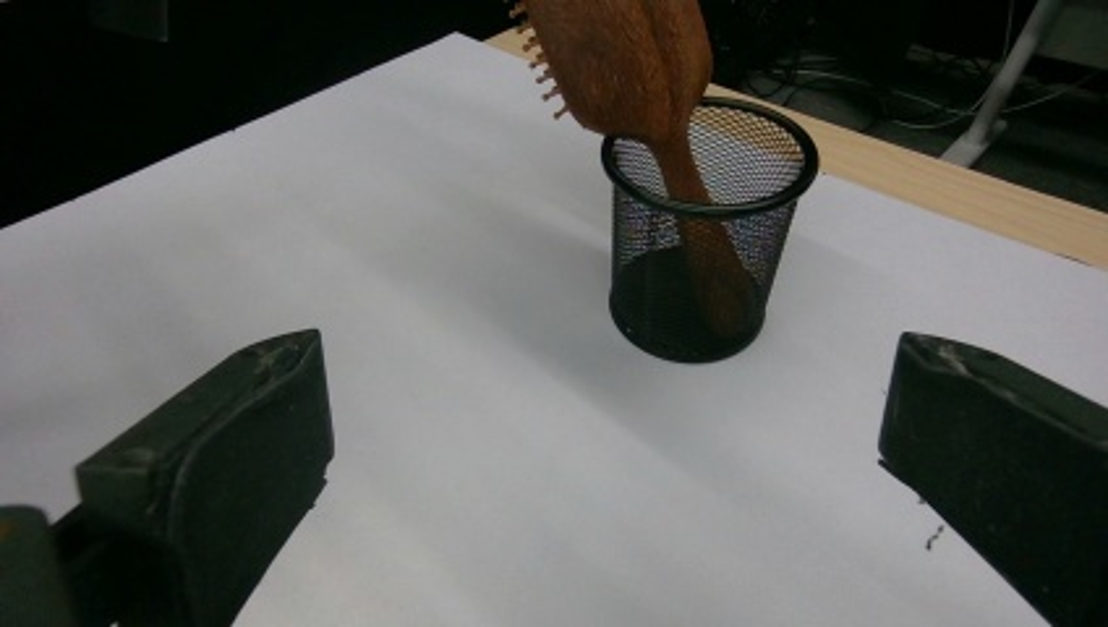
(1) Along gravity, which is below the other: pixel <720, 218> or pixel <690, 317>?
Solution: Pixel <690, 317>
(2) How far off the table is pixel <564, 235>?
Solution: Approximately 0 cm
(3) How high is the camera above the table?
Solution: Approximately 23 cm
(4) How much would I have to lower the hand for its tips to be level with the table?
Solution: Approximately 14 cm
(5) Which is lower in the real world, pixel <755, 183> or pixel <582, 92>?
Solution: Pixel <755, 183>
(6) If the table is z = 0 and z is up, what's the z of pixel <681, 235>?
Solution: Approximately 8 cm
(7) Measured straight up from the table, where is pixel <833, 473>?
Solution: Approximately 0 cm
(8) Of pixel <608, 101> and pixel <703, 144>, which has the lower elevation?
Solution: Pixel <703, 144>
